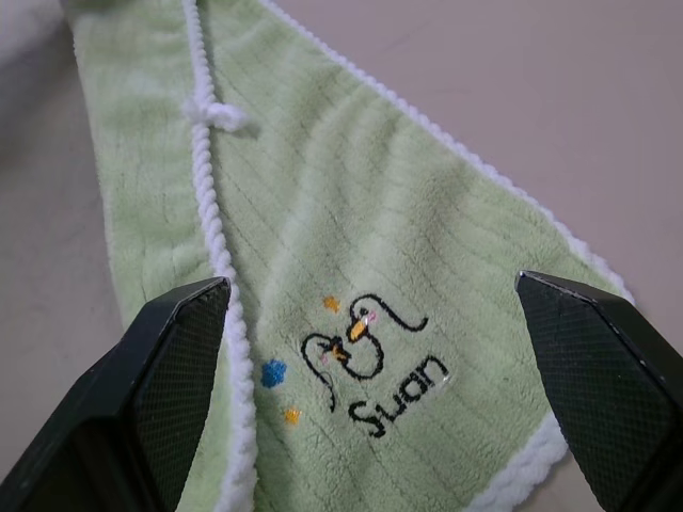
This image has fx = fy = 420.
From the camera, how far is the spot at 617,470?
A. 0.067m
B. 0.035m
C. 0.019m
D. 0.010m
A
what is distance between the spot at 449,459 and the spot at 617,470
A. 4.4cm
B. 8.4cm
B
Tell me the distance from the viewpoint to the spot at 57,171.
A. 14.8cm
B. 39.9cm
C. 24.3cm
C
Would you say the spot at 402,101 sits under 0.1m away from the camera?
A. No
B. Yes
A
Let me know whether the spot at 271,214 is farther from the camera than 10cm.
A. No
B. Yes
B
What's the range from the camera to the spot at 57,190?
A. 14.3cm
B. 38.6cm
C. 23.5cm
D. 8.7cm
C
